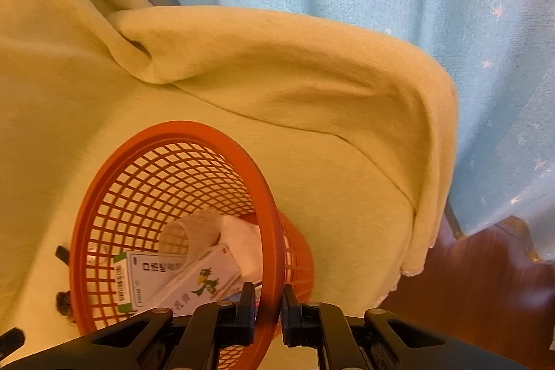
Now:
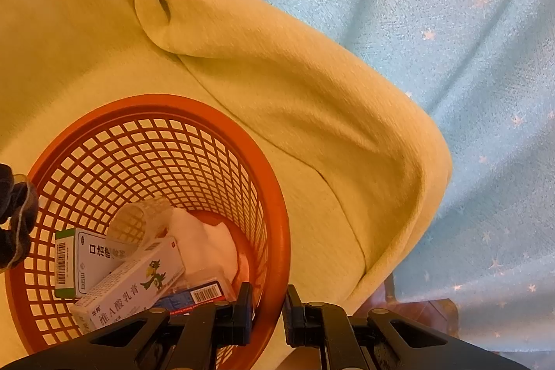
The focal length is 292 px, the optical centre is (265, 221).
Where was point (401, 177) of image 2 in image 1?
[407, 110]
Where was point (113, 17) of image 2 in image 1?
[101, 76]
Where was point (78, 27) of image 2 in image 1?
[74, 96]
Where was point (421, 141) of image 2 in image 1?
[408, 68]
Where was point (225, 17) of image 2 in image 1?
[194, 34]
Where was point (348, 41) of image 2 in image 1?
[313, 6]
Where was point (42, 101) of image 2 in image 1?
[71, 170]
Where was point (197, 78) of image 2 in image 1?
[199, 96]
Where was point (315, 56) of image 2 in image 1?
[282, 34]
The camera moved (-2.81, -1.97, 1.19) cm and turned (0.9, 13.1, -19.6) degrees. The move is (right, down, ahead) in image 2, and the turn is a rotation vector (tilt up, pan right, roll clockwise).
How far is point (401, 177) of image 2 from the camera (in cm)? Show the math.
In image 1: (407, 110)
Lens distortion: too large to triangulate
Depth by eye ≈ 27.9 cm
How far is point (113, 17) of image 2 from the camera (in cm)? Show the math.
In image 1: (101, 76)
Lens distortion: too large to triangulate
Depth by eye ≈ 35.2 cm
